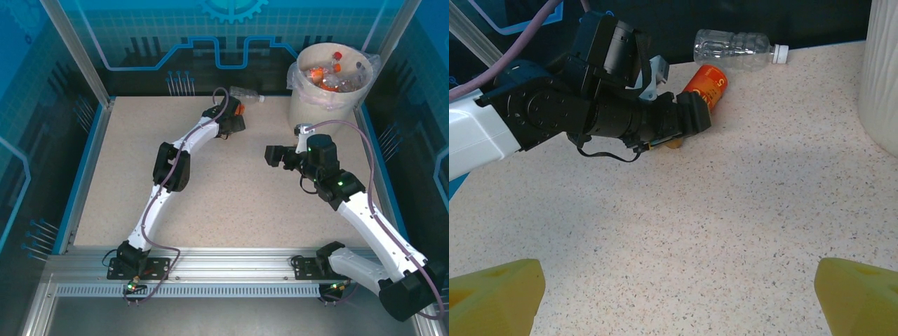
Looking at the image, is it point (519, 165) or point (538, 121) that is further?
point (519, 165)

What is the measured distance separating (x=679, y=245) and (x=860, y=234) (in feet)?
0.70

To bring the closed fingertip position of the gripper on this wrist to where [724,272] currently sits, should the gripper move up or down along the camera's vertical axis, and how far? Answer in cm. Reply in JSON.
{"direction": "down", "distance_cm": 8.8}

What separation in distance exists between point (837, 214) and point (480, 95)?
38.1cm

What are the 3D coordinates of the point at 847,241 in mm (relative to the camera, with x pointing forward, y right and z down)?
(302, 191, 79)

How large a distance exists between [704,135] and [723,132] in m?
0.03

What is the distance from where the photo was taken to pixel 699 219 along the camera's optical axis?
380 mm

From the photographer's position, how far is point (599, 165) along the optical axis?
511 millimetres

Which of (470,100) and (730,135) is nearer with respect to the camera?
(470,100)

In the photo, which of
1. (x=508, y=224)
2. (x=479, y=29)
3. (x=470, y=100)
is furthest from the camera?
(x=479, y=29)

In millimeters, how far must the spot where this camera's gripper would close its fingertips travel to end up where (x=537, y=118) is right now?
208

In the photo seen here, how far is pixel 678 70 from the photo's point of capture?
58.3 centimetres

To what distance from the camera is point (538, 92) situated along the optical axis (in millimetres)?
234

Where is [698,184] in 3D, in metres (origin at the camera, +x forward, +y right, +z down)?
(0.411, 0.036, 0.020)

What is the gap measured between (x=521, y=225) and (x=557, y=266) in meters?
0.13

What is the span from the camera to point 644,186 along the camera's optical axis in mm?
444

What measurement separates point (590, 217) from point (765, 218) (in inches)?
10.81

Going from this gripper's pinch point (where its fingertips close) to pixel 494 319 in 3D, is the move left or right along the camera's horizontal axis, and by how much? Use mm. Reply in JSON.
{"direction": "left", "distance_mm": 47}

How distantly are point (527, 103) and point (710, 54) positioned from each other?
1.159 ft

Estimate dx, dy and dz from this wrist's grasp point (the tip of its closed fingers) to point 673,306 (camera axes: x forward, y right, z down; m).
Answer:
(0.237, -0.003, 0.129)

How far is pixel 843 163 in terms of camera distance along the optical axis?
351mm

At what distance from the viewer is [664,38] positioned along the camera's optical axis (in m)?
0.57

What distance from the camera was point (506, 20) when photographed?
0.65 m

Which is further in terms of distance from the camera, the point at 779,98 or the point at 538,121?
the point at 779,98

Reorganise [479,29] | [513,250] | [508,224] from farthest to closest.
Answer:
[479,29], [508,224], [513,250]

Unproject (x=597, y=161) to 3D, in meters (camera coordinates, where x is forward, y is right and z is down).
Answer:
(0.517, -0.145, -0.018)

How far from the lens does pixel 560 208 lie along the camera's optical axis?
0.49m
